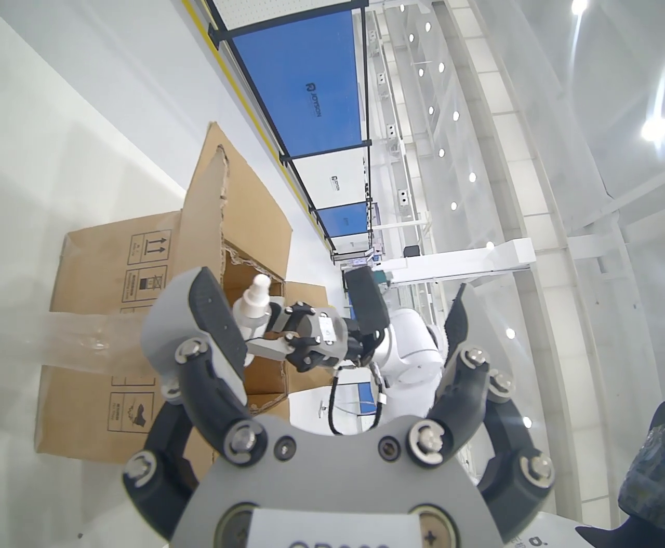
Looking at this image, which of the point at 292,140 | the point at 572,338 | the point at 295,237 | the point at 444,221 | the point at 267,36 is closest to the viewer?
the point at 267,36

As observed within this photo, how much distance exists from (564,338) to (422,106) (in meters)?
6.257

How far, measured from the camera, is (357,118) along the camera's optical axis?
253.2cm

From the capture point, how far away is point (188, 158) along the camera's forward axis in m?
1.415

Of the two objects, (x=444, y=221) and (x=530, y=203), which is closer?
(x=530, y=203)

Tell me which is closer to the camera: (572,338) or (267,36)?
(267,36)

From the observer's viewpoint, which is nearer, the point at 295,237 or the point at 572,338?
the point at 295,237

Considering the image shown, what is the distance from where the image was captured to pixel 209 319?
89 mm

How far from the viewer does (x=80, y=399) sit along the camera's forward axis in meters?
0.210

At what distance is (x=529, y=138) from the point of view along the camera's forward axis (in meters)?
4.371

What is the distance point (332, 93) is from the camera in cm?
225.4

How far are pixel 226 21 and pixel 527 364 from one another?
642.0 centimetres

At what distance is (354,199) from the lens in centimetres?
393.9

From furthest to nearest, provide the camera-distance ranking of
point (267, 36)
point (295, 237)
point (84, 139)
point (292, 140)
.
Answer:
point (295, 237), point (292, 140), point (267, 36), point (84, 139)

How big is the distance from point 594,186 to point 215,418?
535.6 cm

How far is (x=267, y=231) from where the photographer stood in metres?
0.442

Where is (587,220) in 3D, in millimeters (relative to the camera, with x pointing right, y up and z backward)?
(3975, 860, -3707)

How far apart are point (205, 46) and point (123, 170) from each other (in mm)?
2025

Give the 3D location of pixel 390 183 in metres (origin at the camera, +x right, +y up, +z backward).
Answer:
(1.317, 2.278, -6.207)

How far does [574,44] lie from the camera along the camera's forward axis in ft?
10.053

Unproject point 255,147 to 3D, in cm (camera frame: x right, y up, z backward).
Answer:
(-80.4, 122.6, -236.2)

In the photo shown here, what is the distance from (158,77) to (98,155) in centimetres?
139.3

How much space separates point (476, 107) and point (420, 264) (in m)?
3.479
